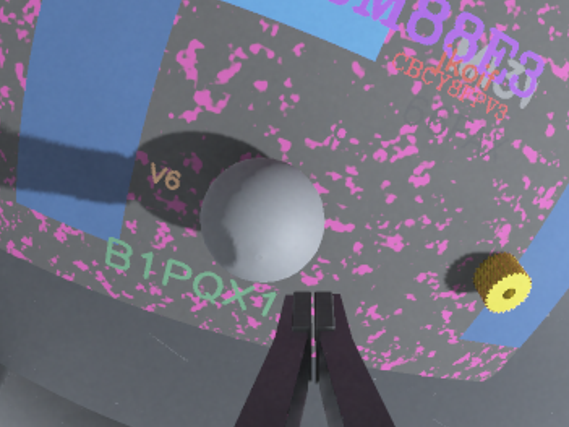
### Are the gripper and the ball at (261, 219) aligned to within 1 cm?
No

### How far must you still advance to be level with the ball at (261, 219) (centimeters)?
About 3.0 cm.

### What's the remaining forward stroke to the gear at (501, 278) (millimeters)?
I'd say 67 mm.

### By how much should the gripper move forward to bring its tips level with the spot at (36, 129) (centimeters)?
7.1 cm along the approach axis.

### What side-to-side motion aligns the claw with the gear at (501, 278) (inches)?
I'd say 4.0 in right.

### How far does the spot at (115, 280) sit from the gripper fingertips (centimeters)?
roughly 14.3 cm

